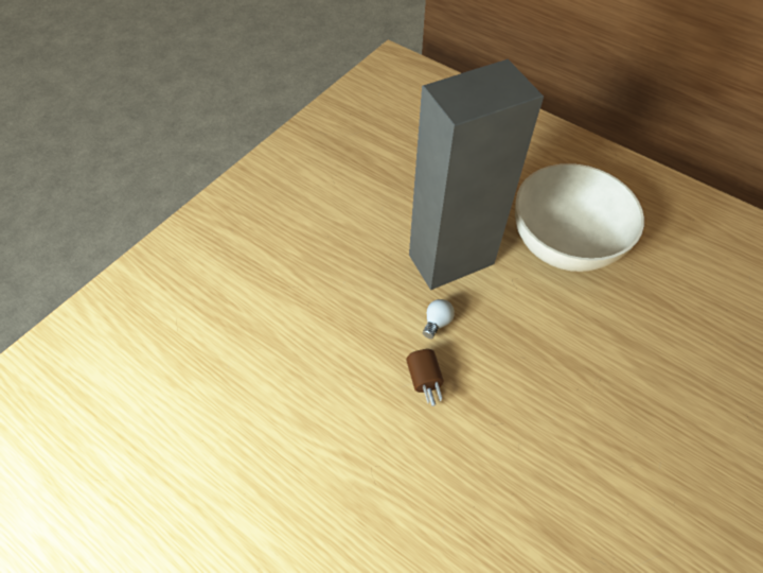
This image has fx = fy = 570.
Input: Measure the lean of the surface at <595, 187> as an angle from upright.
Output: ~19 deg
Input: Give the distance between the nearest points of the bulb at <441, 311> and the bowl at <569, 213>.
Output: ~11.1 centimetres
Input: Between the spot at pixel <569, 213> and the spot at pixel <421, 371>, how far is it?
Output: ~29.5 centimetres
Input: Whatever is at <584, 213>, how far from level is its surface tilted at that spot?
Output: ~41 deg
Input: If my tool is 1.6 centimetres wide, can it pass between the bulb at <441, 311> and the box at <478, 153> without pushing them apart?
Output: Yes
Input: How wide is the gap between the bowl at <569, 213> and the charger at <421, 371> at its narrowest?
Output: ~16.2 centimetres
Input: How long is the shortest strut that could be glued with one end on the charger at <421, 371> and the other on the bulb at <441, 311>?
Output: ~1.7 centimetres
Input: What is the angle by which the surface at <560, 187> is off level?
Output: ~64 deg
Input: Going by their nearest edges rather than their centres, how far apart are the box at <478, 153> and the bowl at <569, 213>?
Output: ~2.4 centimetres
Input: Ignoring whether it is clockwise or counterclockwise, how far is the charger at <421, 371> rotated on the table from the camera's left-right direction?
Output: ~77 deg
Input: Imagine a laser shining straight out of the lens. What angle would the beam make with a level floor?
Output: ~57 deg
